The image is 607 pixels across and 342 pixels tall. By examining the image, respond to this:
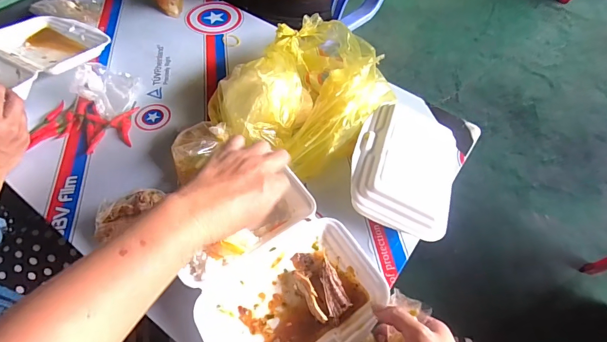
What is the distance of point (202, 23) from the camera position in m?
0.720

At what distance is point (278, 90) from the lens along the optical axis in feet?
1.584

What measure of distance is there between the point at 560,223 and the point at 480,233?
0.327 meters

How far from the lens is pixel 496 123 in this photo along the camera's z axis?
1.424 meters

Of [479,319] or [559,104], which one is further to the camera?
[559,104]

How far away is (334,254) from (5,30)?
69.0 cm

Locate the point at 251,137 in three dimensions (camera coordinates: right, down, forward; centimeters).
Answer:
(-6.7, -4.3, 47.8)

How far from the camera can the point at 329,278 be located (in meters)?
0.410

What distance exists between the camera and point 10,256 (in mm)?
514

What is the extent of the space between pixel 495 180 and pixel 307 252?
42.58 inches

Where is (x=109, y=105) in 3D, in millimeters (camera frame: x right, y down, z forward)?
(-295, -99, 553)

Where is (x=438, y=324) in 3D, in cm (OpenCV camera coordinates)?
(12.7, 14.5, 36.2)

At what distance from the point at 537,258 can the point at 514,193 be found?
0.247m

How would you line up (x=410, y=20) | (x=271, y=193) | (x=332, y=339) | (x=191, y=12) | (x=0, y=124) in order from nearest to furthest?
1. (x=271, y=193)
2. (x=332, y=339)
3. (x=0, y=124)
4. (x=191, y=12)
5. (x=410, y=20)

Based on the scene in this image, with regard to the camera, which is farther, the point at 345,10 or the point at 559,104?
the point at 559,104

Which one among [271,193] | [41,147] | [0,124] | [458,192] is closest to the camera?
[271,193]

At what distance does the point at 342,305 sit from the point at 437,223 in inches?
5.80

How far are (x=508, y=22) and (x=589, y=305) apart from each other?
4.681ft

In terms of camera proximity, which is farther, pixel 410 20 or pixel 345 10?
pixel 410 20

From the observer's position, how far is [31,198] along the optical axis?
472mm

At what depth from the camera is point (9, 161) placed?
472 millimetres

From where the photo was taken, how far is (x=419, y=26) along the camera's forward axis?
5.944ft

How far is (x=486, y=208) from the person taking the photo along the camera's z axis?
1184mm
